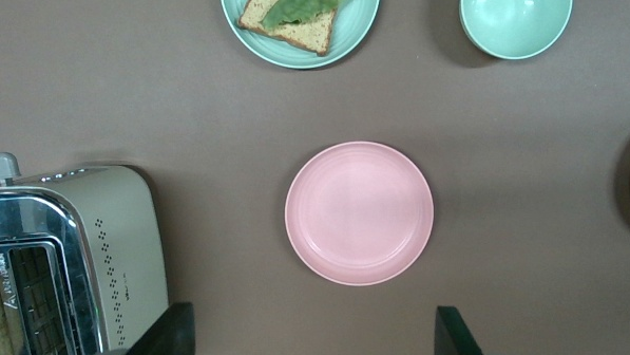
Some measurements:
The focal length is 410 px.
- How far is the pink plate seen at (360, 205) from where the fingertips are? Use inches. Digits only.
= 15.8
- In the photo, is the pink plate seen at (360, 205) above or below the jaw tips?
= above
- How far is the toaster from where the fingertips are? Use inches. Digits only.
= 13.0
